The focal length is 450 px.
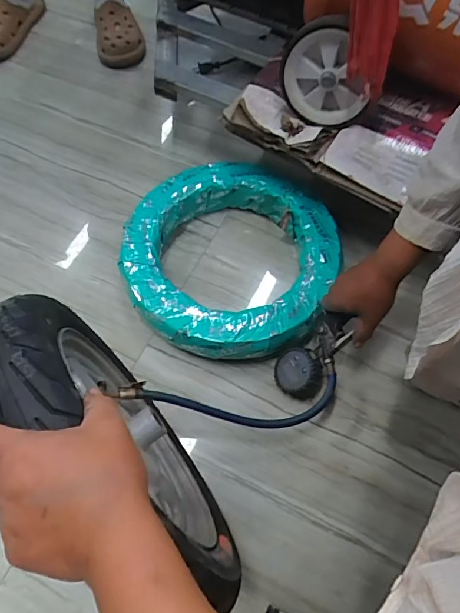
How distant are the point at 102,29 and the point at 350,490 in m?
1.134

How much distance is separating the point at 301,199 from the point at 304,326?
24.3cm

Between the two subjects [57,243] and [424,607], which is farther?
[57,243]

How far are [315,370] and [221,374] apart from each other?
150 mm

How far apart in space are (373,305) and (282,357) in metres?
0.172

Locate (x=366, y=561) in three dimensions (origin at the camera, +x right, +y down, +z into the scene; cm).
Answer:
(18.1, 33.8, 59.5)

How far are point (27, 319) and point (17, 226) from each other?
0.547 metres

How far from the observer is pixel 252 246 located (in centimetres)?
84.4

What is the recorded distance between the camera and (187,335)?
2.207 feet

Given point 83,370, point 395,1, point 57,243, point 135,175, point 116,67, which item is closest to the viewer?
point 83,370

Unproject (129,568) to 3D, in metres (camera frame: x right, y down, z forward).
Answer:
(-0.051, 0.135, 0.229)

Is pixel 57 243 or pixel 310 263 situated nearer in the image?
pixel 310 263

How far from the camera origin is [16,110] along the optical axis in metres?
0.992

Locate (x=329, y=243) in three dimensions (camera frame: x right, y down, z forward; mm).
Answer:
(164, -103, 749)

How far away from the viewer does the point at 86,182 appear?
89.3 cm

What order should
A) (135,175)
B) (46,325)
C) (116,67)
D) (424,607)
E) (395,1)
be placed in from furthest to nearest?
(116,67), (135,175), (395,1), (46,325), (424,607)

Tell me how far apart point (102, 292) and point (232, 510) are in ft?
1.364

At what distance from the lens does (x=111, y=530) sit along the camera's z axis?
0.241 meters

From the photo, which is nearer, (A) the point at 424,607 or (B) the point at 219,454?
(A) the point at 424,607

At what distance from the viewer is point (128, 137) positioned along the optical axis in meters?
0.968

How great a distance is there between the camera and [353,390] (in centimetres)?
71.3

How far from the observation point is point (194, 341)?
0.673 m

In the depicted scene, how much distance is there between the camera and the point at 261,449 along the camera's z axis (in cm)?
66.4
